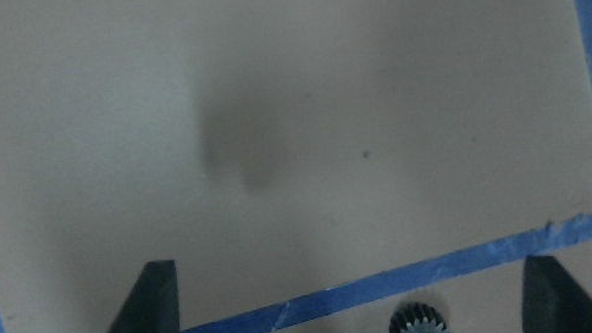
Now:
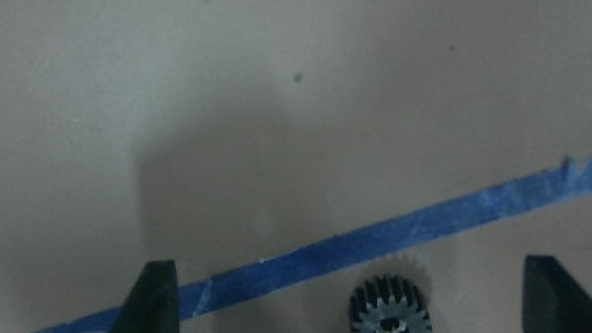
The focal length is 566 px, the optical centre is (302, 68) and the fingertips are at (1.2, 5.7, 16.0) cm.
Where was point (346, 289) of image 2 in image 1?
[388, 313]
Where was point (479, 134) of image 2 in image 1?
[486, 199]
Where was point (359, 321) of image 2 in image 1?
out of view
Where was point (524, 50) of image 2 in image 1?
[519, 142]
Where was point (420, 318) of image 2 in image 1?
out of view
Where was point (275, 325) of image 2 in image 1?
out of view
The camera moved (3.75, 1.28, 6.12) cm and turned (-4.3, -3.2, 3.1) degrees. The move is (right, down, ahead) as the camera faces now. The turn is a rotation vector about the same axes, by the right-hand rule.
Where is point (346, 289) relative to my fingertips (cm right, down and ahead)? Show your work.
Same point in image 1: (388, 313)
Lens distortion: small
Without the rotation = (388, 313) rotated by (4.3, 3.2, -3.1) degrees = (430, 261)
Disparity in x = 430 - 346 = 84 px
Pixels from centre = 430 - 302 = 128 px
Depth = (focal length × move right - pixels from centre × move ahead) / disparity = (566 × 3.75 - 128 × 6.12) / 84 = (2122.5 - 783.36) / 84 = 1339.14 / 84 = 15.9 cm
Right of the camera = (x - centre x) × depth / focal length = (346 - 302) × 15.9 / 566 = 1.2 cm
Down from the camera = (y - centre y) × depth / focal length = (289 - 68) × 15.9 / 566 = 6.2 cm
Offset = (right, down, depth) - fingertips = (1.2, 6.2, 15.9) - (1.2, 5.7, 16.0) = (0.0, 0.5, -0.1) cm
Between the fingers? yes
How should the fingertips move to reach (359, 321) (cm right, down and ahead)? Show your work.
Same point in image 1: out of view, so can't triangulate
Depth by eye ≈ 15.5 cm
Right of the camera = (x - centre x) × depth / focal length = (359 - 302) × 15.5 / 566 = 1.6 cm
Down from the camera = (y - centre y) × depth / focal length = (321 - 68) × 15.5 / 566 = 6.9 cm
Offset = (right, down, depth) - fingertips = (1.6, 6.9, 15.5) - (1.2, 5.7, 16.0) = (0.4, 1.2, -0.5) cm
Between the fingers? maybe
